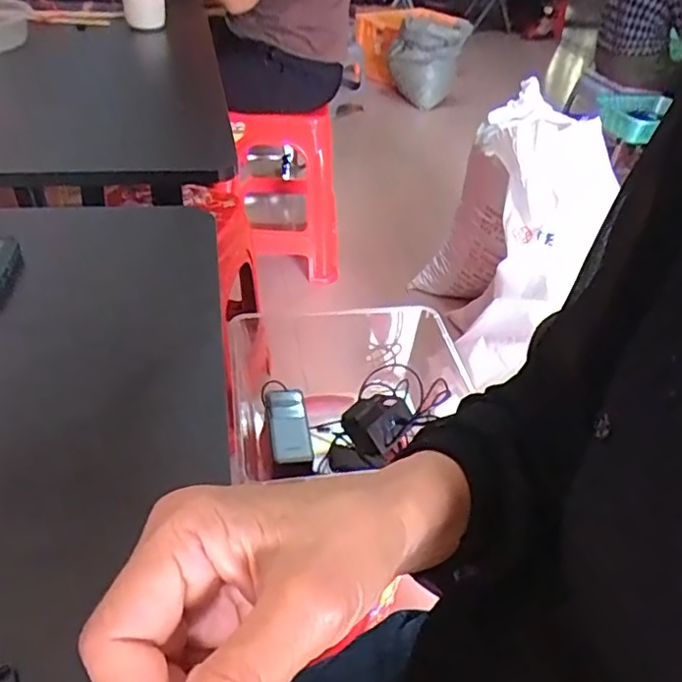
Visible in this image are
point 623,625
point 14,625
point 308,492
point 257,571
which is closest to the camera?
point 257,571

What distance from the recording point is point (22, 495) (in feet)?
1.821

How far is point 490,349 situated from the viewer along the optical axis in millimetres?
1197

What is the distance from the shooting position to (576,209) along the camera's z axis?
4.289 feet

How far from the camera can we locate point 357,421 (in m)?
0.799

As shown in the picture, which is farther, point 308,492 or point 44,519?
point 44,519

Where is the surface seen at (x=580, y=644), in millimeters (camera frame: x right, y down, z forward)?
(111, 141, 281)

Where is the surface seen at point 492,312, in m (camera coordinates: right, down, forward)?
(0.335, -0.062, 1.328)

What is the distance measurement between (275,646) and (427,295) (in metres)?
1.685

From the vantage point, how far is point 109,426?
0.609m

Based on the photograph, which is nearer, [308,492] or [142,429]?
[308,492]

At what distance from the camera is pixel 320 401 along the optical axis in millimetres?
934

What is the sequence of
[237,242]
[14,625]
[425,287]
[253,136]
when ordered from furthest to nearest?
1. [425,287]
2. [253,136]
3. [237,242]
4. [14,625]

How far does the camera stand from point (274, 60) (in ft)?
4.922

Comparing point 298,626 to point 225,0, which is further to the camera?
point 225,0

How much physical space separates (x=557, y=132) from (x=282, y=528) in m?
1.372

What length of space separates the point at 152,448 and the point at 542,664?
485 mm

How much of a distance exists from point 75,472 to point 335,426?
15.02 inches

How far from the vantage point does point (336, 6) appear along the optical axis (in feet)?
4.969

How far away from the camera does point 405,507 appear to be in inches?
9.04

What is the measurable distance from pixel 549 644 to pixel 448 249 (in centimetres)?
158.9

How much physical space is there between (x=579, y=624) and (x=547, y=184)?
120.4cm

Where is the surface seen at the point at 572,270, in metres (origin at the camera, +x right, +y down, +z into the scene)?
(0.492, -0.149, 1.281)
